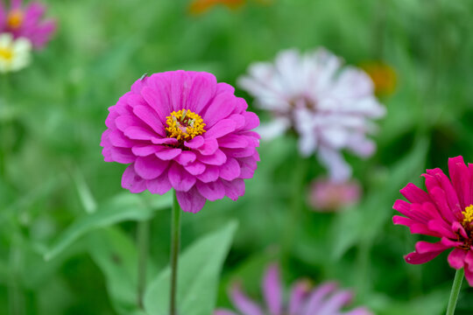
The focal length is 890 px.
If I'm looking through this camera, how far away is the flower stalk at (142, 258) (inches)? Answer in JSON.
=> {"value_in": 19}
If I'm looking through this camera, how far away is the green stem at (294, 208) (inches)? Answer in JSON.
=> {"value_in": 23}
If I'm looking through this camera, how far away is the pink petal at (201, 92) (inches)? Answer in JSON.
=> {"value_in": 15}
